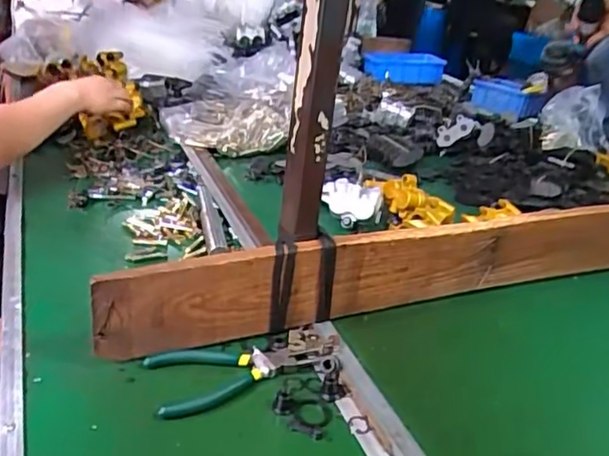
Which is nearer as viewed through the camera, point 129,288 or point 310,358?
point 129,288

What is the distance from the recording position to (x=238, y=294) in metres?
0.551

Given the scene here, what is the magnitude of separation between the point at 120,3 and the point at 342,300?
3.345 feet

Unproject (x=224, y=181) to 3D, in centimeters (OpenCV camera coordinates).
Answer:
(-12.0, -7.0, 89.2)

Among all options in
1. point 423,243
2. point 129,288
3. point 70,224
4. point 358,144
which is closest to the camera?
point 129,288

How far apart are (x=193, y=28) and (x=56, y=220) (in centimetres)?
71.9

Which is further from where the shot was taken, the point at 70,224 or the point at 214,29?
the point at 214,29

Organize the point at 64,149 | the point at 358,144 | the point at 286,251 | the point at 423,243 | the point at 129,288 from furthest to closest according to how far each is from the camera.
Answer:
1. the point at 358,144
2. the point at 64,149
3. the point at 423,243
4. the point at 286,251
5. the point at 129,288

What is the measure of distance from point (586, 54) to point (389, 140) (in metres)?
0.603

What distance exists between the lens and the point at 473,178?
1.008 m

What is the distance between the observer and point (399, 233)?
61.1 cm

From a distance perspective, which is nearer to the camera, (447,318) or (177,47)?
(447,318)

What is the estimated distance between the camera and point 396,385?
56.4 cm

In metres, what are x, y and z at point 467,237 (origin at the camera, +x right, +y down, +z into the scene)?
(0.177, 0.010, 0.647)

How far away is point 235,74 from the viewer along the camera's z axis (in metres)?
1.177

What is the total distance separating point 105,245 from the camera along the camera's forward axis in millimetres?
732

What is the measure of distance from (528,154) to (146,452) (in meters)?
0.897

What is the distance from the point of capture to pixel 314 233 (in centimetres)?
58.4

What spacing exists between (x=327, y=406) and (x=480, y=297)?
0.269 m

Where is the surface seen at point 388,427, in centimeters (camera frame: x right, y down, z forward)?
(7.0, 16.8, 50.1)

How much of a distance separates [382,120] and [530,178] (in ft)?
1.026

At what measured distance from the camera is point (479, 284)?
0.692 metres

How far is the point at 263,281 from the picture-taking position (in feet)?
1.818
